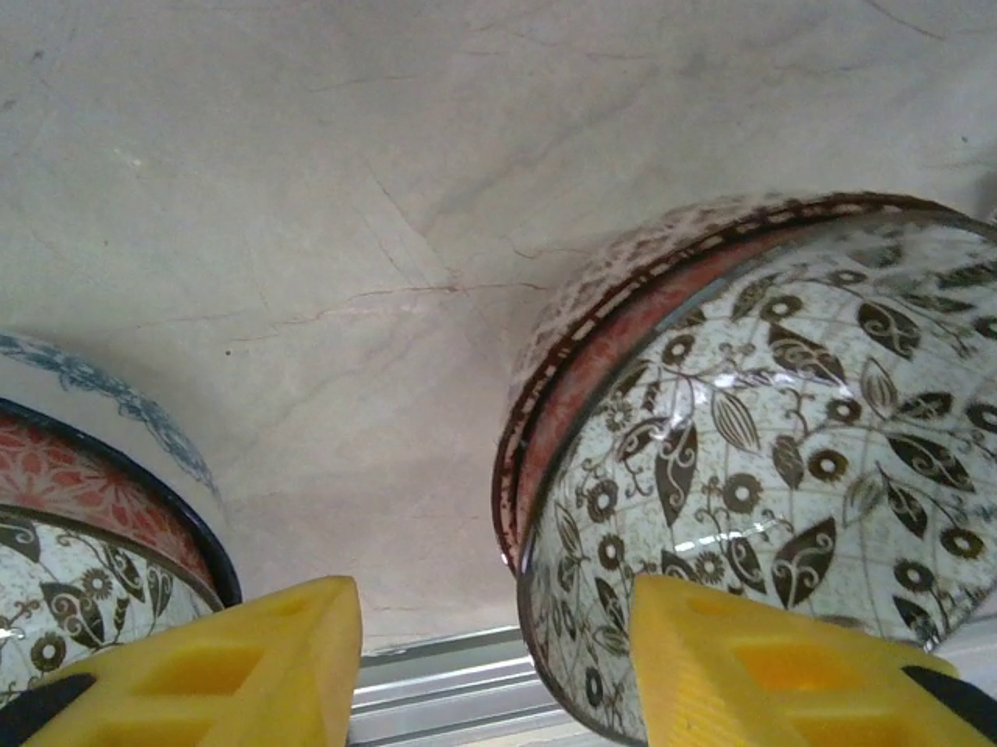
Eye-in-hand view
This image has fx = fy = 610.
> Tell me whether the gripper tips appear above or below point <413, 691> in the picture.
In the picture, the gripper tips are above point <413, 691>.
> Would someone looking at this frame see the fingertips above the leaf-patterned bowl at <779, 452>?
No.
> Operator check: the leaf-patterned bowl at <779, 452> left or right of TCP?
From what I can see, right.
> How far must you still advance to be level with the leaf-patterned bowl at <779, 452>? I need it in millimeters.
About 55 mm along the axis.
